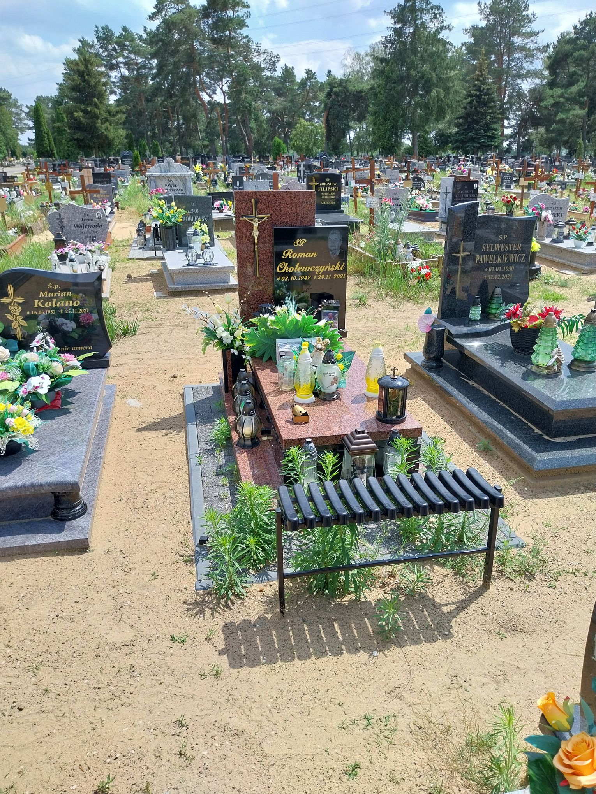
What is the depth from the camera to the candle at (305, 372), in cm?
296.5
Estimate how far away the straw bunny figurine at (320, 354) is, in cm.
325.6
